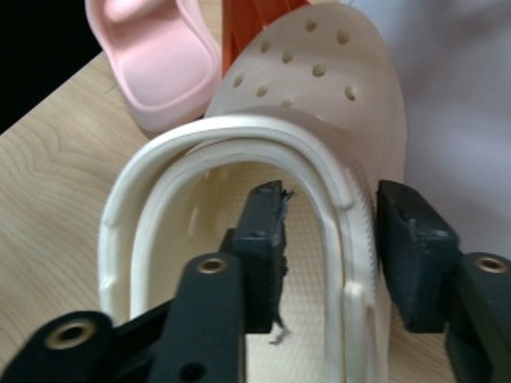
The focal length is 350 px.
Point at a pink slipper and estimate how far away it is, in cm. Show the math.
Position in the image: (152, 32)
Opposite edges: (113, 72), (206, 29)
Apparent span = sqrt((206 - 113)**2 + (72 - 29)**2) = 102 px
True span ~ 8.6 cm
Distance from the camera = focal length * true span / apparent span = 350 * 8.6 / 102 = 29.5 cm
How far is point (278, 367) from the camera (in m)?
0.164
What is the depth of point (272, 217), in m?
0.084
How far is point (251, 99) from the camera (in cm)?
14.5
